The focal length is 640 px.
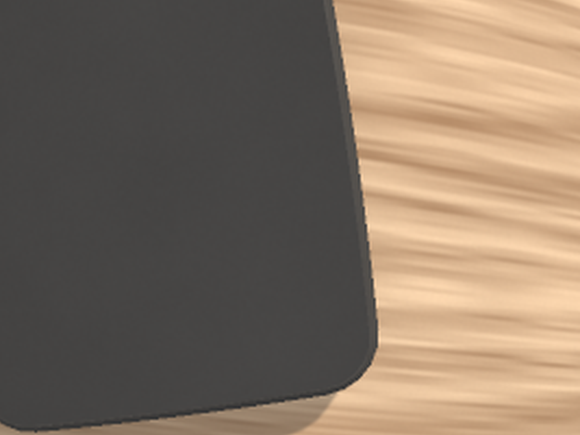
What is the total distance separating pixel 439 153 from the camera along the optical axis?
4.53 inches

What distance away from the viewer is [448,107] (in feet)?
0.377

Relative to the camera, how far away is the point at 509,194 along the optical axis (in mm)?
117

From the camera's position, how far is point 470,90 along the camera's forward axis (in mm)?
115

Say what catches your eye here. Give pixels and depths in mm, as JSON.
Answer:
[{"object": "phone", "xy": [135, 83], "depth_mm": 101}]

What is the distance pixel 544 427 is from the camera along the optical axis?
0.120 meters

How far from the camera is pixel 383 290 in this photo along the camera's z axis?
11.5cm

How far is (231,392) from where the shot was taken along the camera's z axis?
0.344ft

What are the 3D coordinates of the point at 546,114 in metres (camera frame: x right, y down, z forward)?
(0.050, -0.020, 0.117)

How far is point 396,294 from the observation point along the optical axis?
11.5 centimetres
